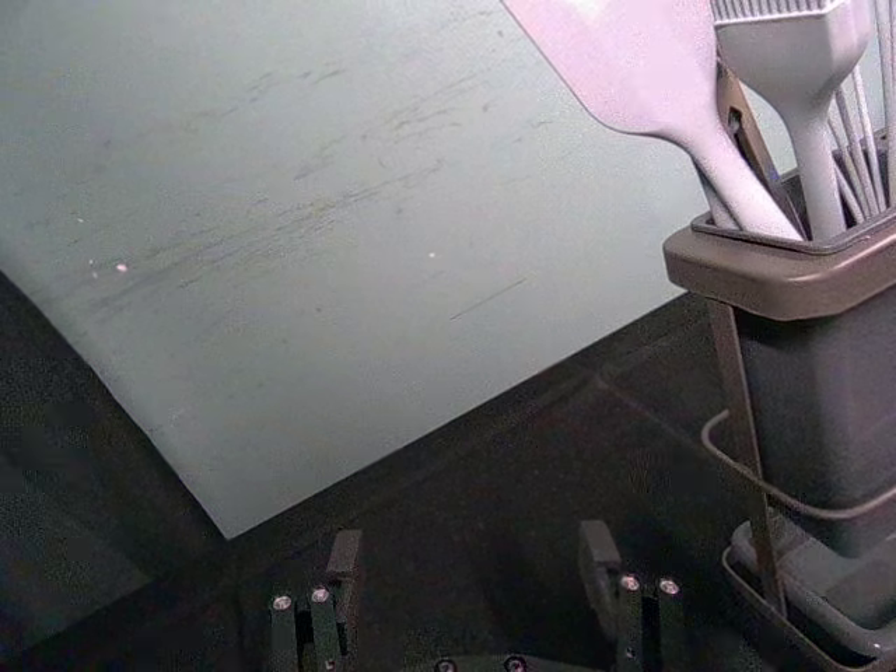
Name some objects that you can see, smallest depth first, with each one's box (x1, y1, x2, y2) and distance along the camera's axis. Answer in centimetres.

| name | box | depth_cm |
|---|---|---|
| pink spatula | [504, 0, 802, 239] | 14.0 |
| black utensil holder | [664, 211, 896, 557] | 14.5 |

